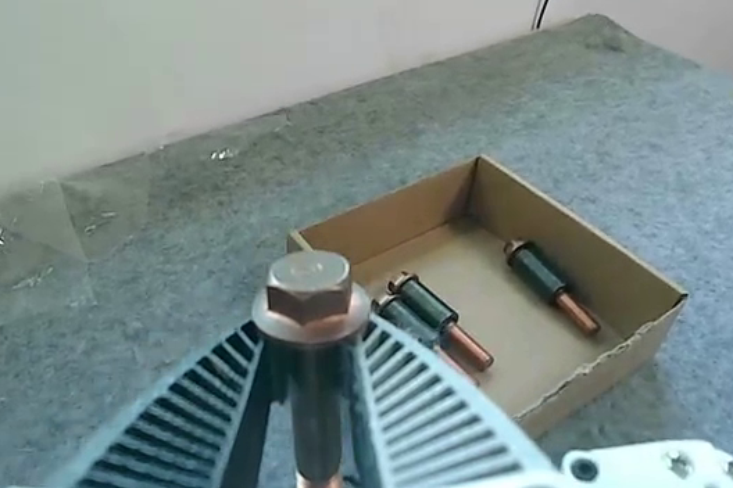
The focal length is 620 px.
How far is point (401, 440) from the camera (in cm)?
8.7
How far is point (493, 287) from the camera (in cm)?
38.9
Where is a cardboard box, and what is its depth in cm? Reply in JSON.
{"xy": [444, 226], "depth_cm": 43.3}
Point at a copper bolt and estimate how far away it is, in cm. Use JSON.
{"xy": [568, 305], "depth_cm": 36.4}
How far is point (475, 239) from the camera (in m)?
0.423
